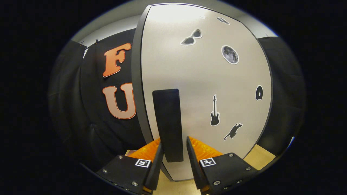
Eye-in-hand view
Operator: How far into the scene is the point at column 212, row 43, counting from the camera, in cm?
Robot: 12.0 cm, roughly.
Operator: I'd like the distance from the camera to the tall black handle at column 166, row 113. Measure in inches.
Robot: It's 4.0 in away.
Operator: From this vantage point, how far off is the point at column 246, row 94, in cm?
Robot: Approximately 14.6 cm.
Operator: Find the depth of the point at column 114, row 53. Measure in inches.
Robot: It's roughly 19.0 in from the lens.
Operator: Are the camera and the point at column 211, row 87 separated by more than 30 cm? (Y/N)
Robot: N
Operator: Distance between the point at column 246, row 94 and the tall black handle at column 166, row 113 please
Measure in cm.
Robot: The distance is about 17.0 cm.
